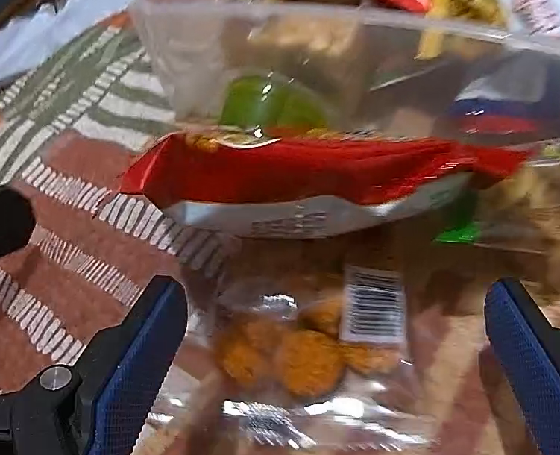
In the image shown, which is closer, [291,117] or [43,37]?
[291,117]

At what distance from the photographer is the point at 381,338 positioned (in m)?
0.13

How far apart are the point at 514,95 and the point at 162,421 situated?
16.9cm

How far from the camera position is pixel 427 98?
0.553 ft

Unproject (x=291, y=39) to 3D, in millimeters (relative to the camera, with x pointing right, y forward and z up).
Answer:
(4, 177, 76)

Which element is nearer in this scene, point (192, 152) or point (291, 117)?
point (192, 152)

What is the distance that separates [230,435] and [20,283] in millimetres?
147

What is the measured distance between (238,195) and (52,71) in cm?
33.5

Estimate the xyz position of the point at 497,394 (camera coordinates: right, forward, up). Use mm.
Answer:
(64, 122, -52)

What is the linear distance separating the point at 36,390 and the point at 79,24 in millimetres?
749

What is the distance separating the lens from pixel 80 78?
1.057 ft

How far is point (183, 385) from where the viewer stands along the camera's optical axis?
6.07 inches

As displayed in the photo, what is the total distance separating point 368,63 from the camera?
0.17 meters

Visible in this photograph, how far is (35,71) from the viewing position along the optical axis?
371 millimetres

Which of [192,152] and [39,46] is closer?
[192,152]

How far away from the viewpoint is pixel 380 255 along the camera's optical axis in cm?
14.5

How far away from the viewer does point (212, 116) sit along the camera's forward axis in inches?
9.91

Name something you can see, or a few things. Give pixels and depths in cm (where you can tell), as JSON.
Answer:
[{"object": "red snack bag", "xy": [324, 181], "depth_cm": 11.0}, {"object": "clear cookie packet", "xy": [317, 345]}]
